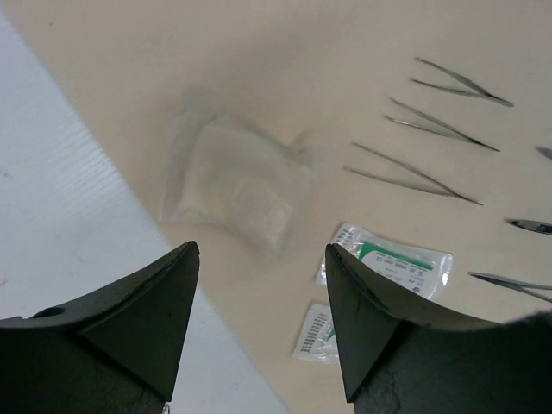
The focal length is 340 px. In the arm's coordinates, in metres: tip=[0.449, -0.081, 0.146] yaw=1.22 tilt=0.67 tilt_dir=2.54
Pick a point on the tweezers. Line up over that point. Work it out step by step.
Tweezers: pixel (481, 92)
Going straight down, the gripper lands at: (239, 195)
Error right in the image ≈ 0.204 m
Error up in the image ≈ 0.083 m
Image right, in the arm's axes = (cos(yaw), sin(yaw)) = (cos(1.22), sin(1.22)) = (0.344, 0.939)
Image up, in the arm's axes = (-sin(yaw), cos(yaw)) = (-0.939, 0.344)
Move = error right * image right + error up * image up = 0.204 * (0.344, 0.939) + 0.083 * (-0.939, 0.344) = (-0.008, 0.220) m
Target = tip + move = (0.449, -0.081) + (-0.008, 0.220) = (0.441, 0.139) m
Length of the move = sqrt((-0.008)^2 + 0.220^2) = 0.220 m
Lined up to begin with (within 0.02 m)? 0.220 >= 0.02, so no
